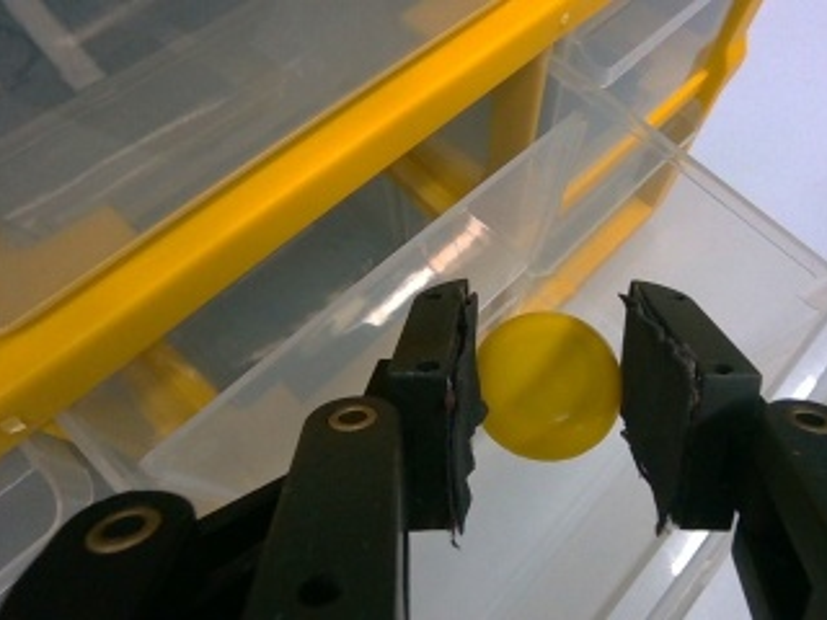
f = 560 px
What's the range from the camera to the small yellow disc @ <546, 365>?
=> Approx. 8.9 centimetres.
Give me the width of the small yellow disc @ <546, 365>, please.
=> Approx. 2.3 centimetres.
